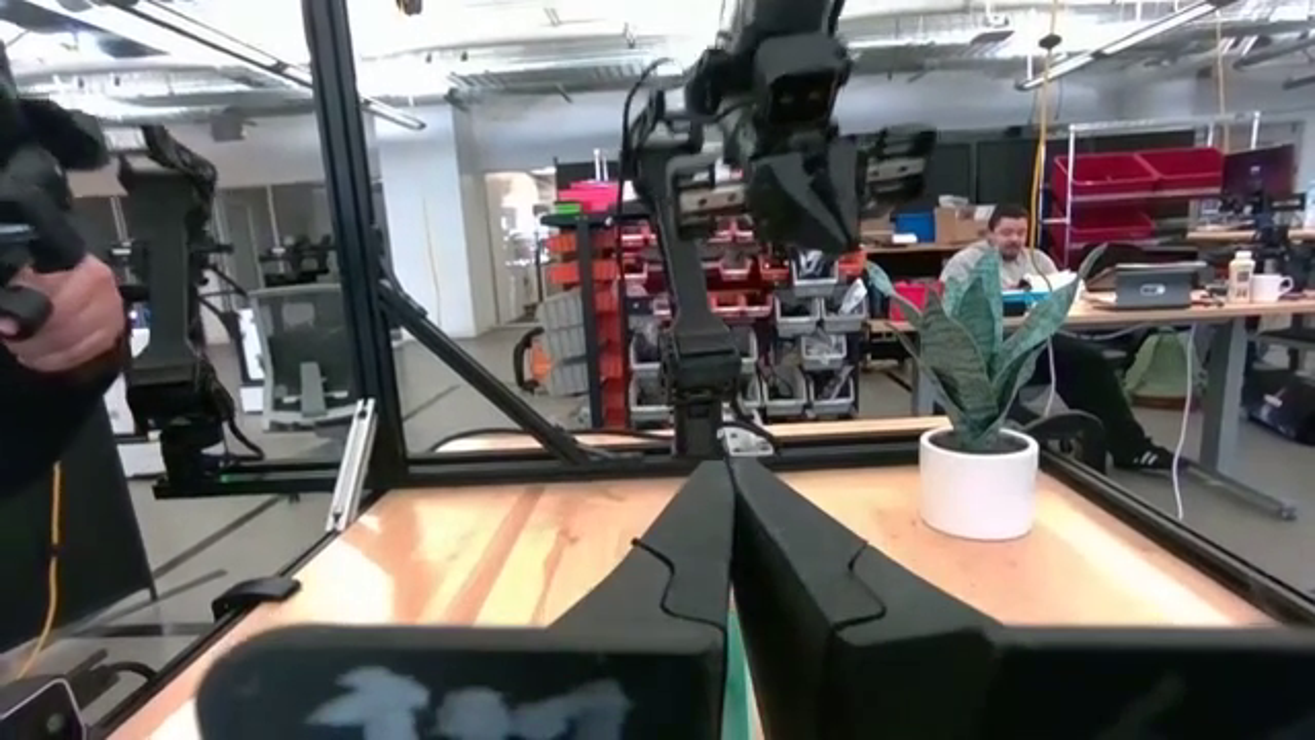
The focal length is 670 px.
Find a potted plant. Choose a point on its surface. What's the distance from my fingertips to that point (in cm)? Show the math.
Where the fingertips would meet: at (724, 486), depth ~ 10.9 cm
Potted plant: at (974, 360), depth ~ 53.5 cm
Ahead = object depth - fingertip depth = 53.5 - 10.9 = 42.6 cm
Right of the fingertips ~ 24.3 cm
Down from the fingertips ~ -2.7 cm
Total distance = sqrt(ahead**2 + right**2 + down**2) = sqrt(42.6**2 + 24.3**2 + (-2.7)**2) = 49.1 cm
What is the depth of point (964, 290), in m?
0.540
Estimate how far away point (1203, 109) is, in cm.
425.1
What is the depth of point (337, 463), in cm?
79.0
